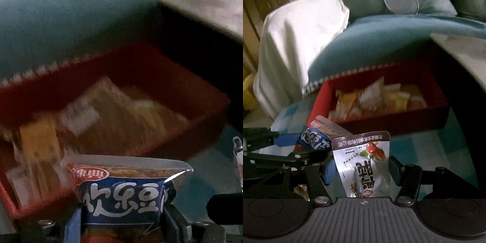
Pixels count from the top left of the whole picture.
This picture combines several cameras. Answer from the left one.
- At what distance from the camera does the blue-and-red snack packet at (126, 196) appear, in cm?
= 14.1
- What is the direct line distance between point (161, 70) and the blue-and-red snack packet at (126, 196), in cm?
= 27.9
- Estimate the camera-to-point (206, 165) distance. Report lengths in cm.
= 32.5
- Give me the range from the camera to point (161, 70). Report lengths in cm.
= 38.9
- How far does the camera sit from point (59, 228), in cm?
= 10.0
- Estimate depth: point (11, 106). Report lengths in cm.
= 32.8
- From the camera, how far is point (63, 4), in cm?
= 34.1
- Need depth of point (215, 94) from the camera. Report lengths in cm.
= 32.4
